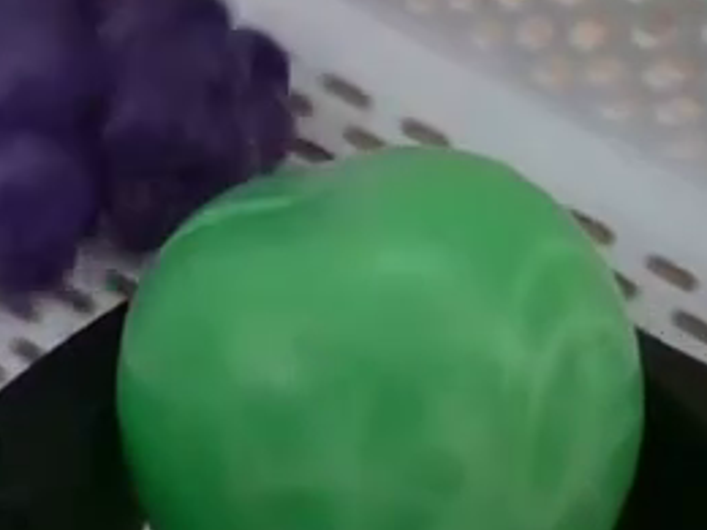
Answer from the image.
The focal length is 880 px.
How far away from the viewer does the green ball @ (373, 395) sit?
By my estimate, the green ball @ (373, 395) is 6.7 centimetres from the camera.
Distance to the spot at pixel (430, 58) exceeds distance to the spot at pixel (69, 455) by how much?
The offset in depth of the spot at pixel (430, 58) relative to the spot at pixel (69, 455) is 6.0 centimetres.
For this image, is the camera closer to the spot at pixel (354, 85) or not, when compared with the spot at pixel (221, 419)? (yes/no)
No
